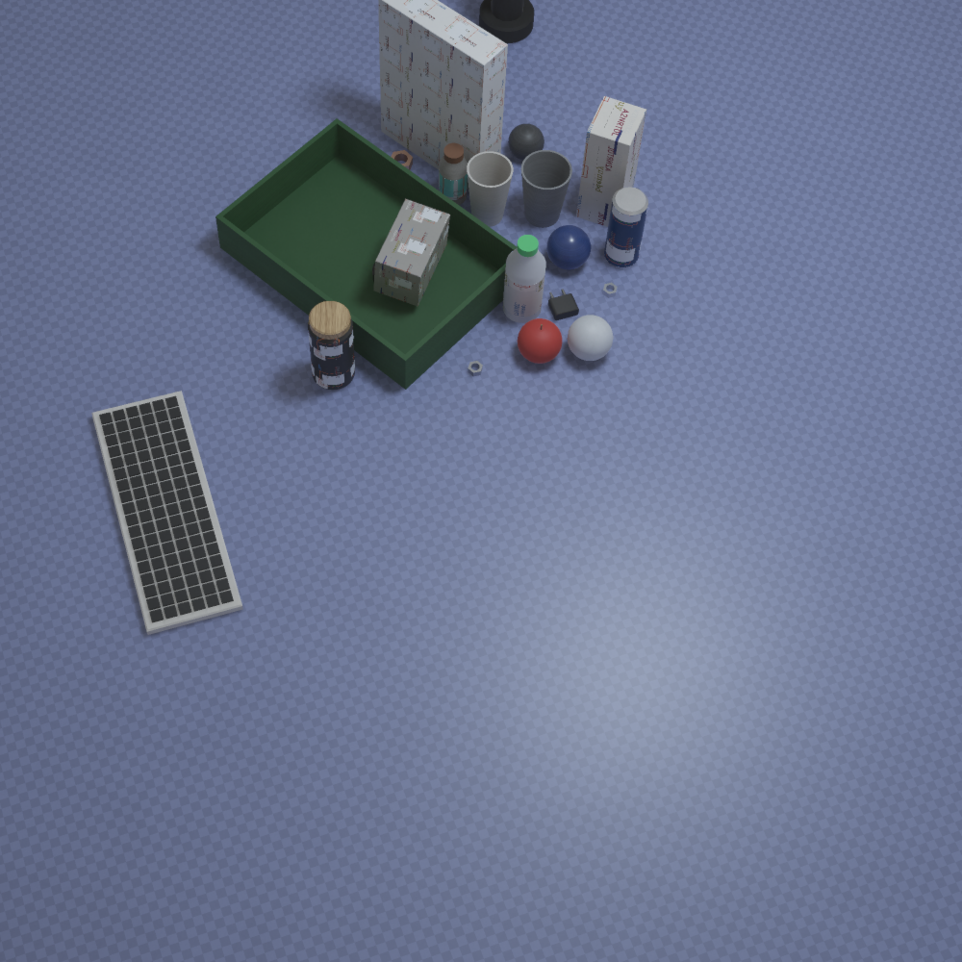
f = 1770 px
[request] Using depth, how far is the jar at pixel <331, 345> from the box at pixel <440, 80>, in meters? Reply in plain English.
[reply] Roughly 0.45 metres in a straight line.
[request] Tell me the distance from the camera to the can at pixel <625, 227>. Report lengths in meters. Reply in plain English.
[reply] Maybe 2.59 metres.
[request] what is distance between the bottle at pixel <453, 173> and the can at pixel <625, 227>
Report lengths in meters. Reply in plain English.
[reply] The distance is about 0.28 metres.
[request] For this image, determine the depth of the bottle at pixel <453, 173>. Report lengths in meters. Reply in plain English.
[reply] That's 2.66 metres.
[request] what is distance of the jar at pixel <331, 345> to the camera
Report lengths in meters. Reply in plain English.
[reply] I'd estimate 2.45 metres.
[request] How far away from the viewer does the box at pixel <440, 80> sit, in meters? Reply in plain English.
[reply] I'd say 2.59 metres.
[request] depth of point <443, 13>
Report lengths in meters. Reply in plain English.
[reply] I'd say 2.54 metres.
